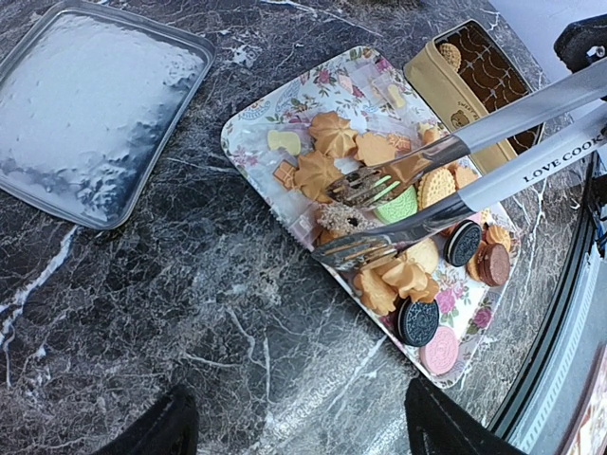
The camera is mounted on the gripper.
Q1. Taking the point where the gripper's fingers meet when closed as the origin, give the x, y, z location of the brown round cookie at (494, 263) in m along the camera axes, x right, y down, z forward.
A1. (0.194, -0.020, 0.187)

